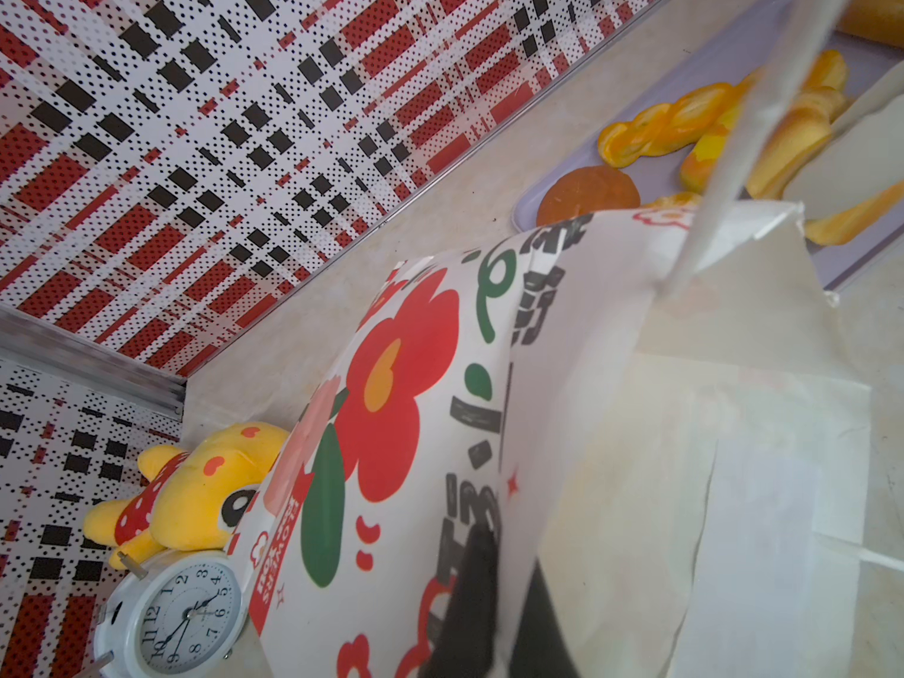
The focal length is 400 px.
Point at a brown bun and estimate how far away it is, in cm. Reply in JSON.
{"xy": [594, 188], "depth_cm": 33.7}
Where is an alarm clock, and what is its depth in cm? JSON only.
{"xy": [172, 614], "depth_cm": 29.5}
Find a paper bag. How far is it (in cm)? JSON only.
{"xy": [488, 392], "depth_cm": 11.3}
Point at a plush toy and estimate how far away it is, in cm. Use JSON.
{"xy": [184, 513], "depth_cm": 31.0}
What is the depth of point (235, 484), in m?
0.32
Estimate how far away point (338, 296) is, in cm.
50.6
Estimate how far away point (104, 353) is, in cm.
52.4
